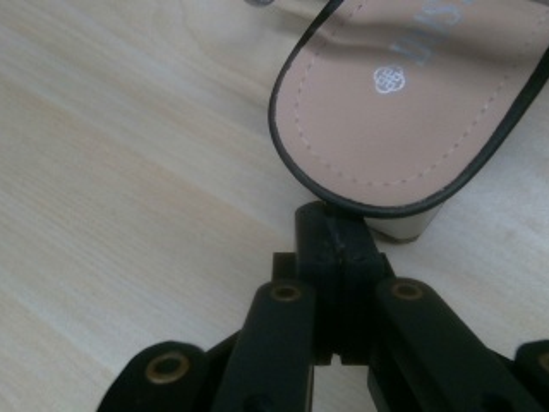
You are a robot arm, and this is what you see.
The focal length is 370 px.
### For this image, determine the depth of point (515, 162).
12.6 centimetres

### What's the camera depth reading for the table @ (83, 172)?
16.6 centimetres

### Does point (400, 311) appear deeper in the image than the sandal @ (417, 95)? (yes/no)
no

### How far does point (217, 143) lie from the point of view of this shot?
15.2 centimetres

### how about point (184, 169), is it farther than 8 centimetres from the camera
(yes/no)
yes

